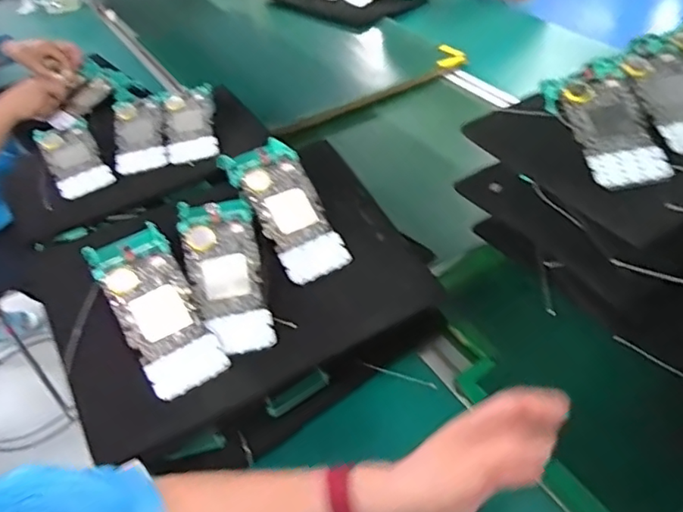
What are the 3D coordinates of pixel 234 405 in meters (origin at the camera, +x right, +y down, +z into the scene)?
(-0.094, 0.132, 0.499)

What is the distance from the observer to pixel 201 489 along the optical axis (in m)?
0.428

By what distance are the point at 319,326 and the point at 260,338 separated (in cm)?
5.9

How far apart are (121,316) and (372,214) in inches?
10.76

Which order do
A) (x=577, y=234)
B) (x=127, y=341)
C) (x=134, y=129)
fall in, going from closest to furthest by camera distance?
(x=127, y=341)
(x=577, y=234)
(x=134, y=129)

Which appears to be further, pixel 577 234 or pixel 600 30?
pixel 600 30

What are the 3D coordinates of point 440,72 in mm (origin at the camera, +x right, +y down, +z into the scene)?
(193, -359, 1110)

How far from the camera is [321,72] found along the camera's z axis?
140.3 cm

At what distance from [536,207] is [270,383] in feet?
1.243

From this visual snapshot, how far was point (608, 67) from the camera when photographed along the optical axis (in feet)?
1.996

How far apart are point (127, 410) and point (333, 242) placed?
0.831ft

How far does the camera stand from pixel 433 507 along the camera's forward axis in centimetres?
39.3

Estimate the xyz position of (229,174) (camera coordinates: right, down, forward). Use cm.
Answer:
(-11.7, -8.6, 59.6)

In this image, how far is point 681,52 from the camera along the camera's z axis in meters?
0.626

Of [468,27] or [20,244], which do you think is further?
[468,27]

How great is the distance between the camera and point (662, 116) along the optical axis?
0.566 meters

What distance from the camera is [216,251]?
0.555 metres

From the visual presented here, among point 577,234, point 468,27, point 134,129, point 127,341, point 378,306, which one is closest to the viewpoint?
point 127,341

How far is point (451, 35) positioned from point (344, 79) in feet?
0.924

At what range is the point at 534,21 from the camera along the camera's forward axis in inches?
52.36

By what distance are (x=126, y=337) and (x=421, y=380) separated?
302 mm

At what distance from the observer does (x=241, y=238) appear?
0.563m

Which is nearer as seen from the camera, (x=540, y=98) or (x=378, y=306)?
(x=378, y=306)
